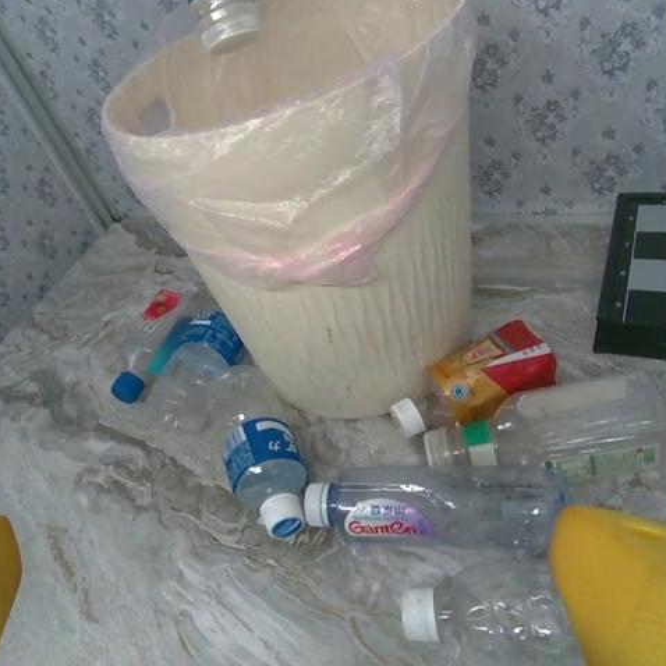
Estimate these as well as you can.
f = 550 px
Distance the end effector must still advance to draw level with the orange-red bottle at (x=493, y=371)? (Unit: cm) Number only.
30.0
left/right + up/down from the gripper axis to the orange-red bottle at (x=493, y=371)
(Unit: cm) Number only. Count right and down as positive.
16.7, 13.6
